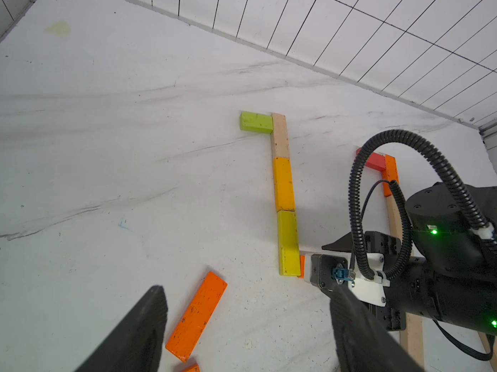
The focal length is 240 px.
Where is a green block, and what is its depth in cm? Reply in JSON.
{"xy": [256, 121], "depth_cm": 43.4}
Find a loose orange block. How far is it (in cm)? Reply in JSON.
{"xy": [196, 315], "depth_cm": 28.9}
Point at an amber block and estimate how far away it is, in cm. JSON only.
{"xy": [283, 184], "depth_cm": 39.9}
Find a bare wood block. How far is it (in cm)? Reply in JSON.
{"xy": [280, 135], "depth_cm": 43.8}
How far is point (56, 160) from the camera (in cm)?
32.2
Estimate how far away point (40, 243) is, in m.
0.28
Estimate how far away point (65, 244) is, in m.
0.29
